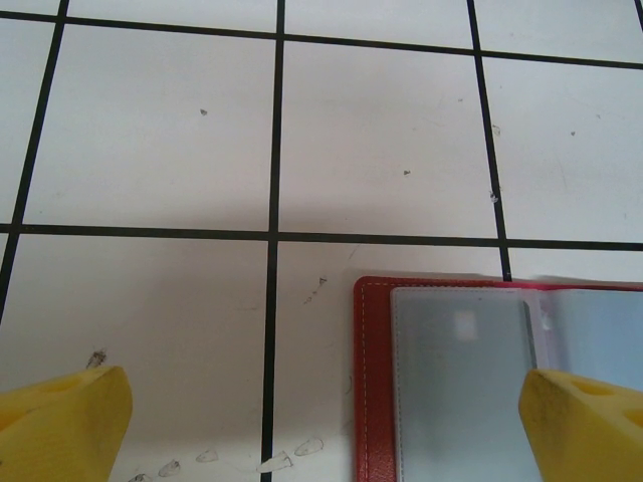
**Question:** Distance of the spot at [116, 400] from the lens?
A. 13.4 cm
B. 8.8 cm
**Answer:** B

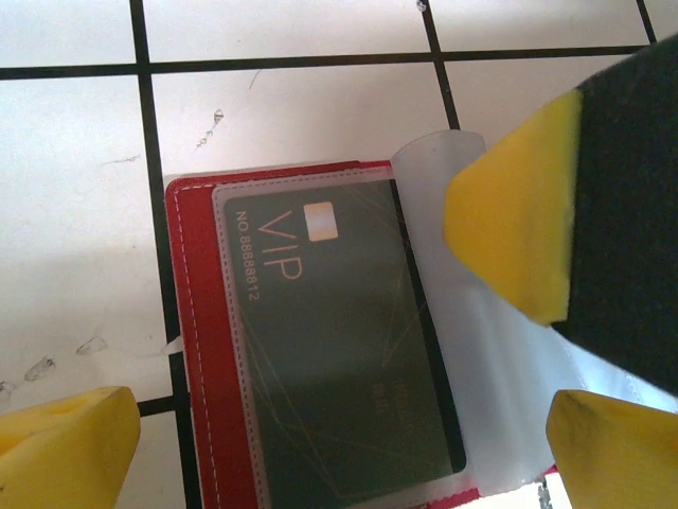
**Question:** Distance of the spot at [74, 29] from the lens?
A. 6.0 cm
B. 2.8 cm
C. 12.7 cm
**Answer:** C

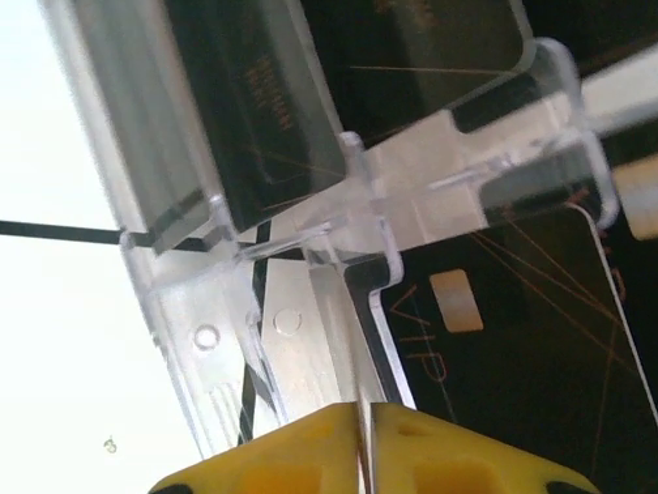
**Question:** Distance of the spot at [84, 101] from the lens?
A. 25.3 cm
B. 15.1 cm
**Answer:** B

